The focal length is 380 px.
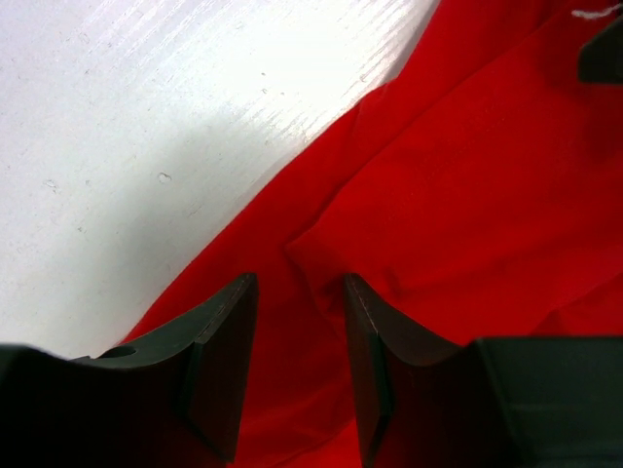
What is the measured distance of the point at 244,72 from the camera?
0.467ft

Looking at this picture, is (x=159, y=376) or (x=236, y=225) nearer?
(x=159, y=376)

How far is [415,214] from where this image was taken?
0.480ft

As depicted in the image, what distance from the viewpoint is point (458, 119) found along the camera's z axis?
143mm

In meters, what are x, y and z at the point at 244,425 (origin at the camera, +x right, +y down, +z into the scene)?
(-0.029, 0.078, 0.158)

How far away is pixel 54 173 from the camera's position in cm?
14.0

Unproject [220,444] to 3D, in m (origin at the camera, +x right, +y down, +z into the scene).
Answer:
(-0.023, 0.050, 0.092)

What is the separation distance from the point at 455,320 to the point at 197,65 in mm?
143

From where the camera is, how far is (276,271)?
0.491 ft

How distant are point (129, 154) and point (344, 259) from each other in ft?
0.30

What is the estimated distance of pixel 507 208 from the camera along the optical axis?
0.501 ft

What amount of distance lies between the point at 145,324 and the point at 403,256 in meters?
0.10

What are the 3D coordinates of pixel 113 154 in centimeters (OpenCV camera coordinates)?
(-7.5, -3.2, 14.1)

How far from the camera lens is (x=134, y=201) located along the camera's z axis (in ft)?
0.48

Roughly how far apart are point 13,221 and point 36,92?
0.05 m

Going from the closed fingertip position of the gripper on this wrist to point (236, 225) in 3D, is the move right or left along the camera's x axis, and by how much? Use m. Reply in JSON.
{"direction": "left", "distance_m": 0.024}

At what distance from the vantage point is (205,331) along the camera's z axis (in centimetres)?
8.8

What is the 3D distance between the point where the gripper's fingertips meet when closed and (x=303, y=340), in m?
0.03

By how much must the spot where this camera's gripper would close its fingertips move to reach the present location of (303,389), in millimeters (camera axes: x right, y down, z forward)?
(1, 47, 10)

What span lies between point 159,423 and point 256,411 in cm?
10.6

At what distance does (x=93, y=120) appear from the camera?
0.14m

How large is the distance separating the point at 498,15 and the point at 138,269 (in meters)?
0.17

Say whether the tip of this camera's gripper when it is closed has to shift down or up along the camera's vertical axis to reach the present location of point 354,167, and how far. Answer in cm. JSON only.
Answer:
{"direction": "up", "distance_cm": 4.4}

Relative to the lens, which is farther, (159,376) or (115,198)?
(115,198)

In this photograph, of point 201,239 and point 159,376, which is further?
point 201,239
